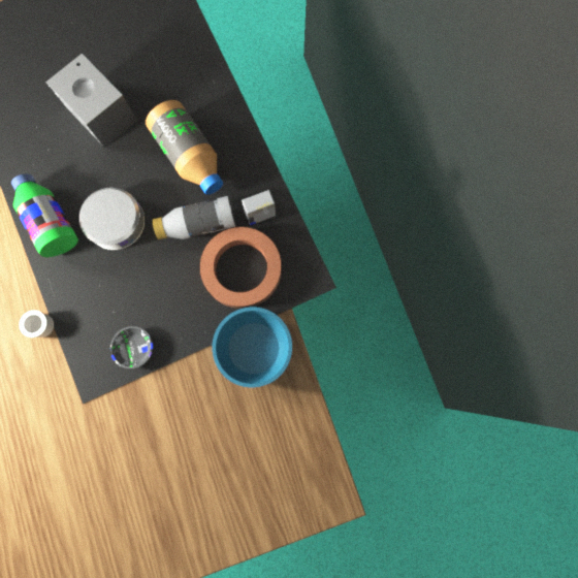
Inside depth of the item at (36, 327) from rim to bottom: 2.0 centimetres
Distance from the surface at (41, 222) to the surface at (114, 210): 9.6 centimetres
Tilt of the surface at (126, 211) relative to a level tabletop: 0 degrees
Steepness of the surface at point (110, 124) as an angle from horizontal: 90 degrees
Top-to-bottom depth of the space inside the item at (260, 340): 3.2 centimetres
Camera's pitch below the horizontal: 80 degrees
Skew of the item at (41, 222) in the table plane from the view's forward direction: 32 degrees
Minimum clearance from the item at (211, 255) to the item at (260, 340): 0.6 centimetres
